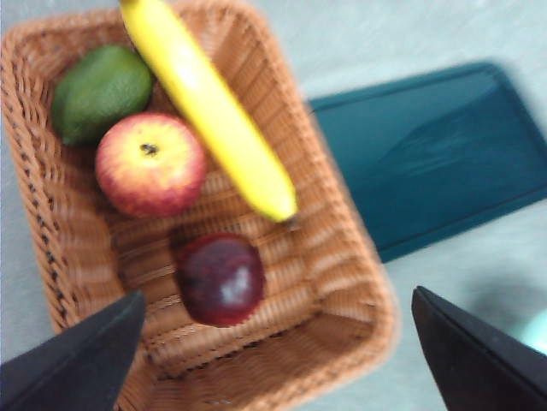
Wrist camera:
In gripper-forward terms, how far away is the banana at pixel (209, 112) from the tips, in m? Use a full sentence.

Along where the gripper points, the separation between its tips and the banana at pixel (209, 112) is 0.184 m.

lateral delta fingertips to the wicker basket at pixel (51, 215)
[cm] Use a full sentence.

The off-center distance of the wicker basket at pixel (51, 215) from the gripper centerline is 13.8 cm left.

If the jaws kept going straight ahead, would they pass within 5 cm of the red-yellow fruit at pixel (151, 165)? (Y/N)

N

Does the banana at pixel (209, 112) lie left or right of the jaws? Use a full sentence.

To bring the tool in line with the banana at pixel (209, 112), nudge it left.

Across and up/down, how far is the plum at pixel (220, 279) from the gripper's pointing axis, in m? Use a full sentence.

To line the gripper up with the plum at pixel (220, 279) in its own frame, it should move 0.037 m left and 0.052 m down.

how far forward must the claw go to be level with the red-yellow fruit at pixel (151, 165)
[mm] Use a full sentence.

Along the gripper's pointing direction, the red-yellow fruit at pixel (151, 165) lies ahead of the fingertips by 128 mm.

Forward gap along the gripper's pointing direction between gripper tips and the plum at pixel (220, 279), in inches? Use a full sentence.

In the pointing direction, the distance still to close between the jaws and the plum at pixel (220, 279) is 3.8 in.

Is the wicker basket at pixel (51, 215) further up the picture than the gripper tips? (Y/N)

Y.

